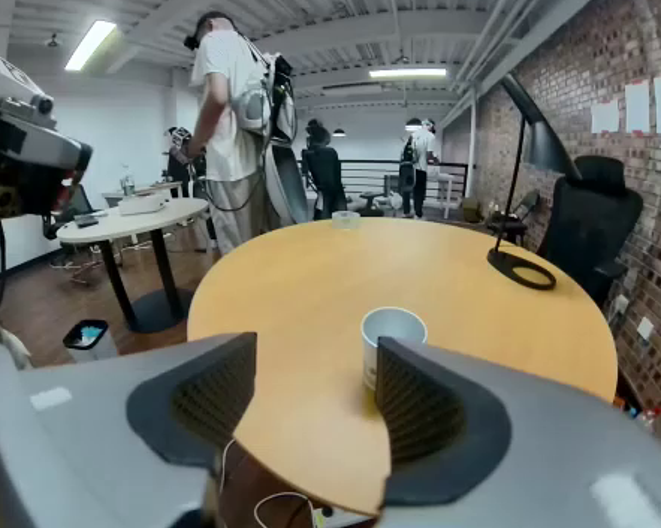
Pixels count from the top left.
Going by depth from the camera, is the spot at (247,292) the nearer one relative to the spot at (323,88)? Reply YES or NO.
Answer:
YES.
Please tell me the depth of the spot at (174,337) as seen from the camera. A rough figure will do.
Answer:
1.23 metres.
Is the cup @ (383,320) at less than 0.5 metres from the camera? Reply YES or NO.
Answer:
YES.
